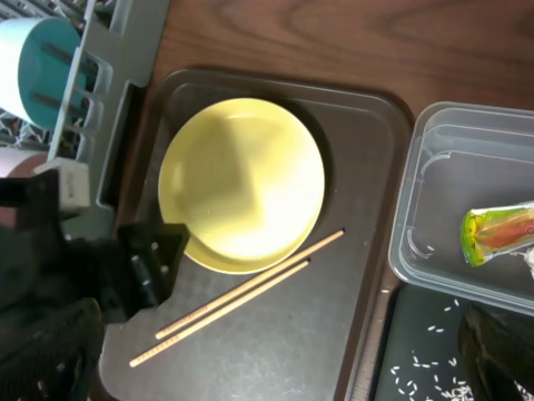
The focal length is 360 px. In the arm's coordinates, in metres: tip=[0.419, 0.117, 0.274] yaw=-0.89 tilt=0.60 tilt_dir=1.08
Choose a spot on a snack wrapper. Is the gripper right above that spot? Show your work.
Snack wrapper: pixel (500, 228)
Where the gripper would land: (350, 266)
Offset right in the picture: about 0.129 m
Offset up in the picture: about 0.036 m
Picture right, in the arm's axes = (cos(yaw), sin(yaw)) = (cos(-0.89), sin(-0.89)) = (0.629, -0.777)
Picture up, in the arm's axes = (-sin(yaw), cos(yaw)) = (0.777, 0.629)
Move = offset right * picture right + offset up * picture up = 0.129 * (0.629, -0.777) + 0.036 * (0.777, 0.629) = (0.109, -0.078) m
Goal = tip + move = (0.419, 0.117) + (0.109, -0.078) = (0.528, 0.039) m
Length of the move = sqrt(0.109^2 + (-0.078)^2) = 0.134 m
Lined up (within 0.02 m)? 0.134 >= 0.02, so no
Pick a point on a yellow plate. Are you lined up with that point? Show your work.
Yellow plate: pixel (240, 184)
Where the gripper would land: (350, 266)
Offset right in the picture: about -0.117 m
Offset up in the picture: about 0.088 m
Picture right, in the arm's axes = (cos(yaw), sin(yaw)) = (cos(-0.89), sin(-0.89)) = (0.629, -0.777)
Picture up, in the arm's axes = (-sin(yaw), cos(yaw)) = (0.777, 0.629)
Move = offset right * picture right + offset up * picture up = -0.117 * (0.629, -0.777) + 0.088 * (0.777, 0.629) = (-0.005, 0.146) m
Goal = tip + move = (0.419, 0.117) + (-0.005, 0.146) = (0.414, 0.263) m
Length of the move = sqrt((-0.005)^2 + 0.146^2) = 0.146 m
Lined up (within 0.02 m)? 0.146 >= 0.02, so no
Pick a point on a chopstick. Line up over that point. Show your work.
Chopstick: pixel (273, 271)
Where the gripper would land: (350, 266)
Offset right in the picture: about -0.080 m
Offset up in the picture: about -0.006 m
Picture right, in the arm's axes = (cos(yaw), sin(yaw)) = (cos(-0.89), sin(-0.89)) = (0.629, -0.777)
Picture up, in the arm's axes = (-sin(yaw), cos(yaw)) = (0.777, 0.629)
Move = offset right * picture right + offset up * picture up = -0.080 * (0.629, -0.777) + (-0.006) * (0.777, 0.629) = (-0.055, 0.058) m
Goal = tip + move = (0.419, 0.117) + (-0.055, 0.058) = (0.364, 0.175) m
Length of the move = sqrt((-0.055)^2 + 0.058^2) = 0.080 m
Already lined up (within 0.02 m)? 0.080 >= 0.02, so no
